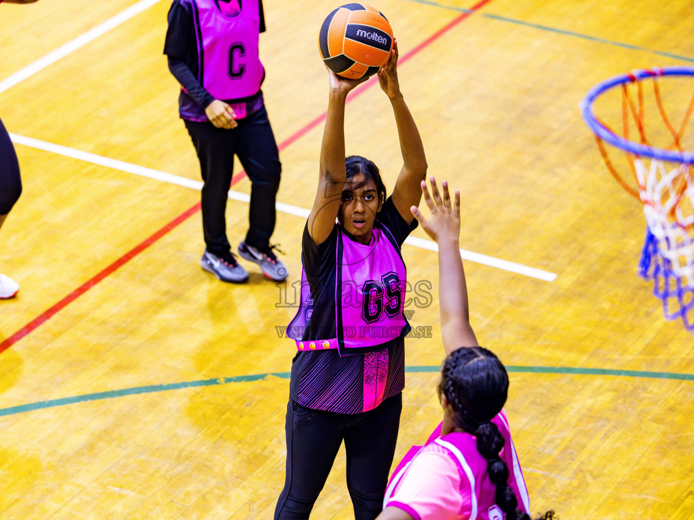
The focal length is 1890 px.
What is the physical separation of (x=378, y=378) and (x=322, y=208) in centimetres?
79

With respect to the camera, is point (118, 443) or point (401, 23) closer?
point (118, 443)

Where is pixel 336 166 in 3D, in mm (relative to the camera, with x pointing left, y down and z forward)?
(37, -327, 6641)

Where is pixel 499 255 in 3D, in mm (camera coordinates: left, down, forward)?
(-1017, -32, 12621)

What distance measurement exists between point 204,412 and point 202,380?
48cm

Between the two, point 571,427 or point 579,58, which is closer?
point 571,427

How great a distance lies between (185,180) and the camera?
46.6ft

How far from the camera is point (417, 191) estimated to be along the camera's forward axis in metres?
7.25

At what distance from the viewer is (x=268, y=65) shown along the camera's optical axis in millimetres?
17143

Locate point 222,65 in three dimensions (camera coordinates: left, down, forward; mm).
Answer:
(744, -1166, 11354)

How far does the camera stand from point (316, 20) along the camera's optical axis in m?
18.6

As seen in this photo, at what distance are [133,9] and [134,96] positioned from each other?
3107 mm

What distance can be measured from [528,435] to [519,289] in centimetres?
225

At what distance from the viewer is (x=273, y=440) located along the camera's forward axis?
9.89 metres

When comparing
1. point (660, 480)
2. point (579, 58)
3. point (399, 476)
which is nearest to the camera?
point (399, 476)

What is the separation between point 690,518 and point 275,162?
407cm

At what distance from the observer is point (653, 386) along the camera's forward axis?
1054cm

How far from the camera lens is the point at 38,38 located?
59.3ft

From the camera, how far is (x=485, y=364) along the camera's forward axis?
5374 millimetres

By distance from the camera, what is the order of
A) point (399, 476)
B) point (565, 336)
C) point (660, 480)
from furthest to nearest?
point (565, 336) → point (660, 480) → point (399, 476)

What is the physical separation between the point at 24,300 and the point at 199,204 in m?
2.12

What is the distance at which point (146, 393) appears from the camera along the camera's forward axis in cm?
1053

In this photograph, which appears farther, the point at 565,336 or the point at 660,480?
the point at 565,336
